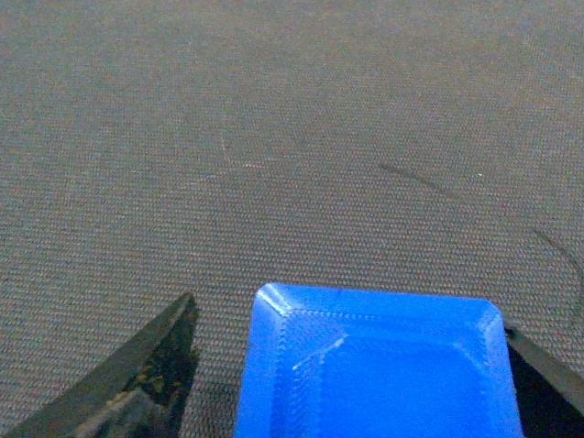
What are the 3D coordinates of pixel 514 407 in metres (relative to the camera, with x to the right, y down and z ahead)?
(0.039, 0.033, 0.063)

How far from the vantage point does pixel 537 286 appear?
0.435ft

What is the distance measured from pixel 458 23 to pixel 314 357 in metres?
0.25

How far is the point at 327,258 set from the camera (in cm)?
14.1

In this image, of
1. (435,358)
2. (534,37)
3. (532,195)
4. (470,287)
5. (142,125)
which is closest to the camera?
(435,358)

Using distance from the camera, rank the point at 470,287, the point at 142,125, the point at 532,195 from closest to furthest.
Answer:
the point at 470,287 → the point at 532,195 → the point at 142,125

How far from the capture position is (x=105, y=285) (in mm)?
139

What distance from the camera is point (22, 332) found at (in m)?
0.13

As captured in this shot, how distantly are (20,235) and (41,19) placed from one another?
0.17 meters

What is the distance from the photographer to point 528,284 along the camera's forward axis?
133 mm

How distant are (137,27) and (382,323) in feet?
0.82

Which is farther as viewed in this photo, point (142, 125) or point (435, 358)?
point (142, 125)

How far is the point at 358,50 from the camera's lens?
8.65 inches

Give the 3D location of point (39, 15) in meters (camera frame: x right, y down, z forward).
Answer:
(-0.166, -0.134, 0.250)

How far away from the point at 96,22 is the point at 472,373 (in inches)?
11.27

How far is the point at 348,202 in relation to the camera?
15.7 centimetres

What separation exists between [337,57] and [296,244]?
0.13 metres

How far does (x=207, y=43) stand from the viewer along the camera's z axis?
0.23 meters

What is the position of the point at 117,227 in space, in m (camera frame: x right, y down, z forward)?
(-0.071, 0.004, 0.153)

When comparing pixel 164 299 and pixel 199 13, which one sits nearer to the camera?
pixel 164 299

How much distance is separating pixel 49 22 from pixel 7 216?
15.7 centimetres

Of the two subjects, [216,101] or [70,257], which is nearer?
[70,257]

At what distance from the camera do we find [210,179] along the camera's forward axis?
16.6cm
